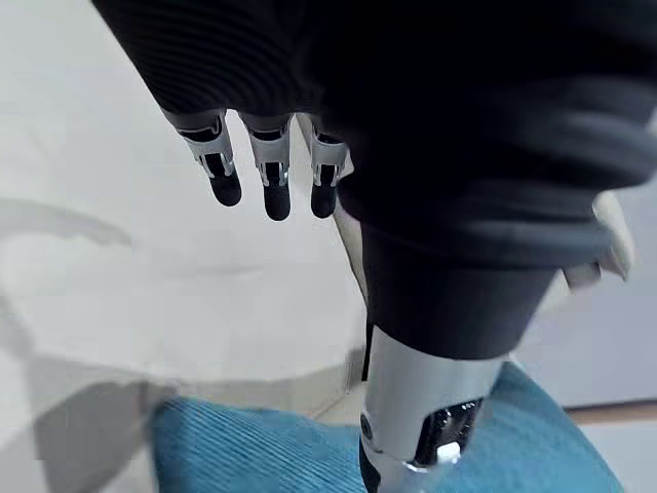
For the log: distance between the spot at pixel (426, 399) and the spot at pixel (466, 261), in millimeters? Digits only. 33
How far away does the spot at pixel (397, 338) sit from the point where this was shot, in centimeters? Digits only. 6.5
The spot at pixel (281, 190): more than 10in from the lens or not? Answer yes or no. no
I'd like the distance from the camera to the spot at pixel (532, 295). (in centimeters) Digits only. 5.5
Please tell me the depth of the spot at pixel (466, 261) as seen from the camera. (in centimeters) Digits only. 5.2
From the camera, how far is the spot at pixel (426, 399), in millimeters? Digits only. 66
